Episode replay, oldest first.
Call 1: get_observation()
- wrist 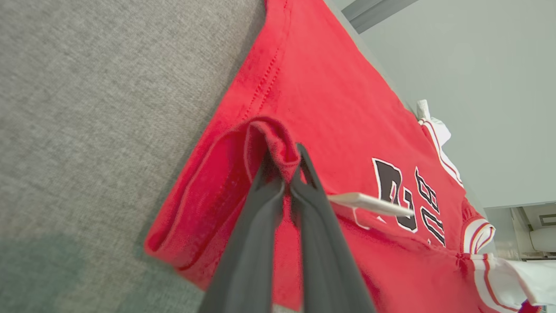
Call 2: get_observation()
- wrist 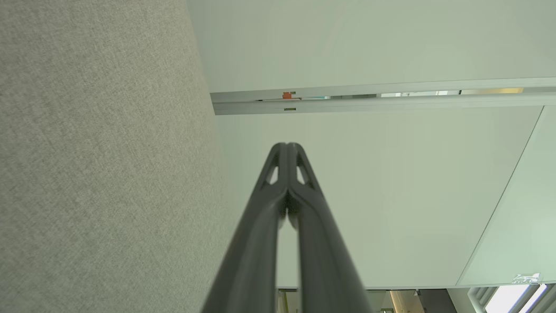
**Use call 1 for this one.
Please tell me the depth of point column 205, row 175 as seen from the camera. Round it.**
11cm.

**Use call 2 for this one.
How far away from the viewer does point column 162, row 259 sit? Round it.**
26cm.

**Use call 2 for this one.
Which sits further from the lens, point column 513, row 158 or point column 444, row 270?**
Point column 444, row 270.

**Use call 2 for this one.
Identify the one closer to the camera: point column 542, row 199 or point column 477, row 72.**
Point column 477, row 72.

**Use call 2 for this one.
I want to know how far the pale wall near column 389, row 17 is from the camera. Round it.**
60cm.

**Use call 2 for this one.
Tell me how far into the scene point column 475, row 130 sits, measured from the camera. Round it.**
77cm.

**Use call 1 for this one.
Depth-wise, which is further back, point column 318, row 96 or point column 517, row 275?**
Point column 517, row 275.

